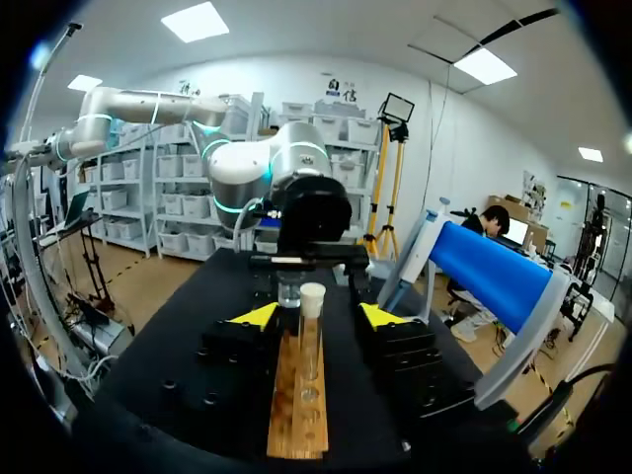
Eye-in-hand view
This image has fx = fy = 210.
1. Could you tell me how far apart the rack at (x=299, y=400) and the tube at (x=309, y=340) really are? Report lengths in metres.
0.084 m.
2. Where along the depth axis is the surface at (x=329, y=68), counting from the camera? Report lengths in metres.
1.952 m.
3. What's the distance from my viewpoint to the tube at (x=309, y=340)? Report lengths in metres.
0.175 m.
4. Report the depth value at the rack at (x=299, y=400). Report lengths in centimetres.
17.1 cm.
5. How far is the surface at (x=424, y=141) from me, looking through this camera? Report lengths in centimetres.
222.7 cm.
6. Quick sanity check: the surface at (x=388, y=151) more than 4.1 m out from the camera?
No.
